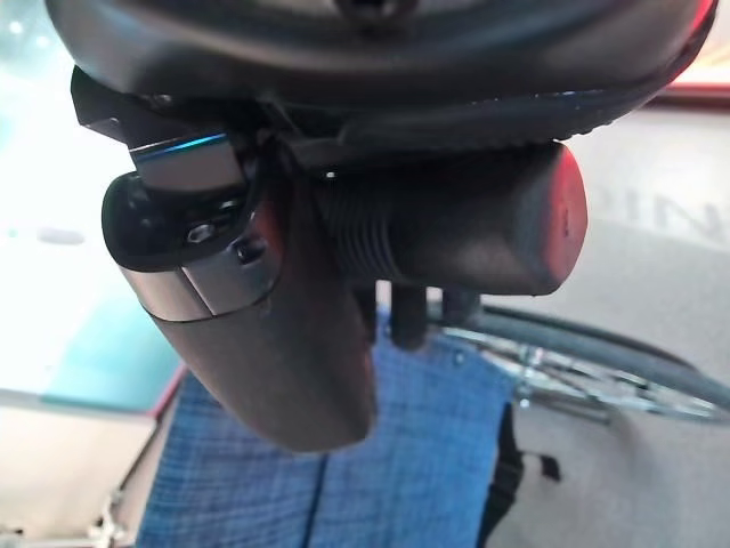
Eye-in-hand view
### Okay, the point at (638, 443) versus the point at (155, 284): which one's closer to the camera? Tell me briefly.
Closer: the point at (155, 284)

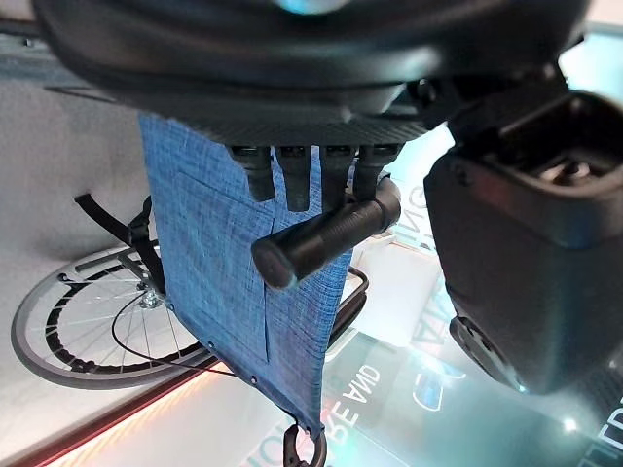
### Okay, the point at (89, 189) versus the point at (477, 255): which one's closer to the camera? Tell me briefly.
Closer: the point at (477, 255)

